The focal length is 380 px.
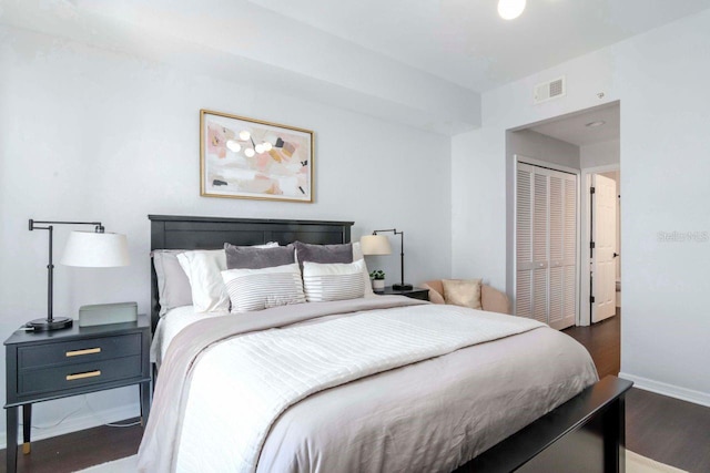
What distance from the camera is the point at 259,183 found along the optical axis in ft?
10.2

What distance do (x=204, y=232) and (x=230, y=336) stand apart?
1.41 m

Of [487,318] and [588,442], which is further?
[487,318]

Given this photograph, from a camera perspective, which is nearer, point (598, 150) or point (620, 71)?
point (620, 71)

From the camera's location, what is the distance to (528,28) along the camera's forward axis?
2947mm

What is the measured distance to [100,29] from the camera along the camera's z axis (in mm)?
2270

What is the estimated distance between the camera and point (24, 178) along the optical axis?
2271 millimetres

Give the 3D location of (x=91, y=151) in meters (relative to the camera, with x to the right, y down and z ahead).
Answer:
(-1.71, -0.56, 2.46)

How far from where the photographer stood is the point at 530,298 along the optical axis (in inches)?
174

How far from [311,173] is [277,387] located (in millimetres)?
2492

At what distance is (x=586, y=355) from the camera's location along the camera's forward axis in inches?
70.9

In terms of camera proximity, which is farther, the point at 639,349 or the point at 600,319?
the point at 600,319

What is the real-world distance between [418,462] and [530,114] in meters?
3.69

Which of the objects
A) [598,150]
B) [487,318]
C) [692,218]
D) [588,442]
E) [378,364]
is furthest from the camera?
[598,150]

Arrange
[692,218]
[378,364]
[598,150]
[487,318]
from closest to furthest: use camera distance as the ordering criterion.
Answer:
[378,364]
[487,318]
[692,218]
[598,150]

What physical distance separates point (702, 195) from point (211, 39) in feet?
11.9

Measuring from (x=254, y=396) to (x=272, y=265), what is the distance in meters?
1.49

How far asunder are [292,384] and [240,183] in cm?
221

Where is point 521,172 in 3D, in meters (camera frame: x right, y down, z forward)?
(1.90, -0.73, 4.30)

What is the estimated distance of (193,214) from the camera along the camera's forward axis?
9.26 feet

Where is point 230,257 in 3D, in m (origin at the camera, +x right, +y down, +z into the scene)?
(-0.81, 0.14, 2.46)

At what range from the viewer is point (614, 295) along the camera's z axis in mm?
5691

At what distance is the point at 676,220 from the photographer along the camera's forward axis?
113 inches
